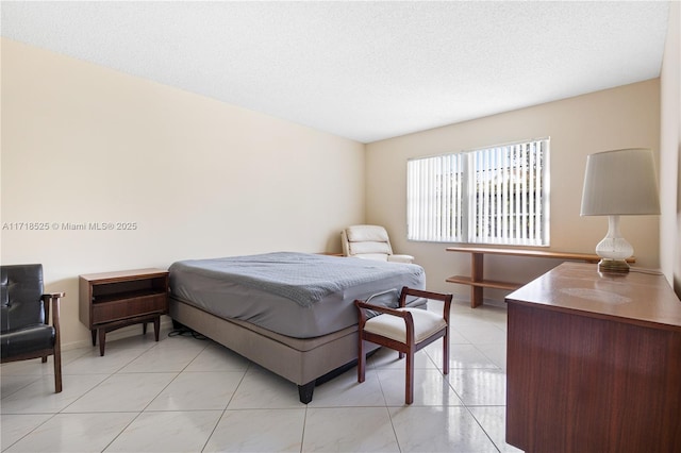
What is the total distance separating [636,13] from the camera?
2.16m

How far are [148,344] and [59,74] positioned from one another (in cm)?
264

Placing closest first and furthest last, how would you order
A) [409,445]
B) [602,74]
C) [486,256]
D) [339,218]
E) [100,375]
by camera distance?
[409,445]
[100,375]
[602,74]
[486,256]
[339,218]

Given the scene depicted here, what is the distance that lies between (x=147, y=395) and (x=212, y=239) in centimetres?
200

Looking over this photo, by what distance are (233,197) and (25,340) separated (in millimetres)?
2414

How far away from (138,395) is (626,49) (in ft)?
15.6

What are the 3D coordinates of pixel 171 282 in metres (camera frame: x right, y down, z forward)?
(-1.82, 0.60, 3.23)

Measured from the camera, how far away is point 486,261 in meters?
4.32

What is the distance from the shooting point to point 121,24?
2326 mm

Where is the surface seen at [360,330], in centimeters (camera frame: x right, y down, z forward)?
(14, 76, 219)

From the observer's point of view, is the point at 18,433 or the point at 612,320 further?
the point at 18,433

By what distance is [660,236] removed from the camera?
2.96 m

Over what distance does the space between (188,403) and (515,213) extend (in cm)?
422

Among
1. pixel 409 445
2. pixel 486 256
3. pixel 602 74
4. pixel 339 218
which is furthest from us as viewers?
pixel 339 218

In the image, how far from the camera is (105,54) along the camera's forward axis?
275 cm

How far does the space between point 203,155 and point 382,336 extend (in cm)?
301

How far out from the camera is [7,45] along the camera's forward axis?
250 cm

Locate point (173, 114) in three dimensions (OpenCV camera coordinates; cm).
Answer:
(-191, -129, 344)

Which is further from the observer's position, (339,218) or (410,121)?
(339,218)

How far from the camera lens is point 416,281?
2.97m

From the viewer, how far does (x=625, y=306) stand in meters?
1.18

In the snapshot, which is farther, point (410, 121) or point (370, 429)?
point (410, 121)

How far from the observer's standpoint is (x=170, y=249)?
3428 mm
